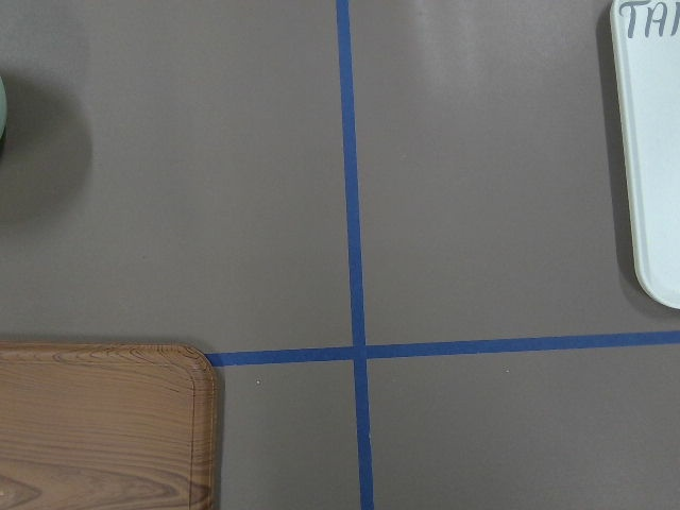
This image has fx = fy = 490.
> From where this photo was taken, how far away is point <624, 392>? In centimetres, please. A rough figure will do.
Looks like 38cm.
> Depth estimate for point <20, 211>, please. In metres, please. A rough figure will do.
It's about 0.39m away.
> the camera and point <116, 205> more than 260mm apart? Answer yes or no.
Yes
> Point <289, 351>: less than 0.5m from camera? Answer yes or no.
Yes
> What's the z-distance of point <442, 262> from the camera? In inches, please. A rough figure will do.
Point <442, 262> sits about 15in away.
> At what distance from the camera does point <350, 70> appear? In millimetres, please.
I'd estimate 398mm.
